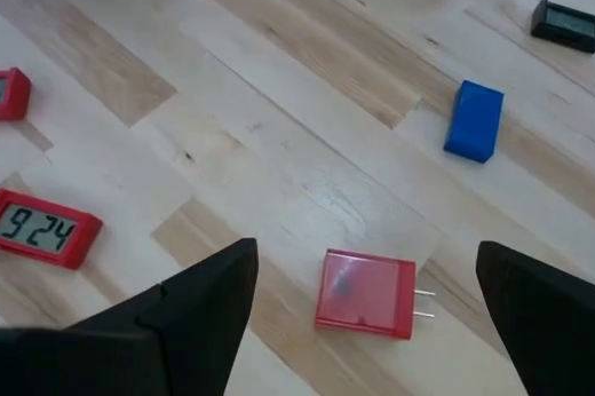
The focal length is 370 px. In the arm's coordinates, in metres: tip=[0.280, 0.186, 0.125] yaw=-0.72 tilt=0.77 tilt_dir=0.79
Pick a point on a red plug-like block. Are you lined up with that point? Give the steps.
Red plug-like block: at (364, 293)
Going straight down, the gripper lands at: (340, 302)
Error right in the image ~ 0.014 m
Error up in the image ~ 0.005 m
Image right, in the arm's axes = (cos(yaw), sin(yaw)) = (cos(-0.72), sin(-0.72)) = (0.752, -0.659)
Image up, in the arm's axes = (-sin(yaw), cos(yaw)) = (0.659, 0.752)
Move = error right * image right + error up * image up = 0.014 * (0.752, -0.659) + 0.005 * (0.659, 0.752) = (0.014, -0.005) m
Goal = tip + move = (0.280, 0.186) + (0.014, -0.005) = (0.294, 0.181) m
Length of the move = sqrt(0.014**2 + (-0.005)**2) = 0.015 m
Lined up (within 0.02 m)? 0.015 < 0.02, so yes
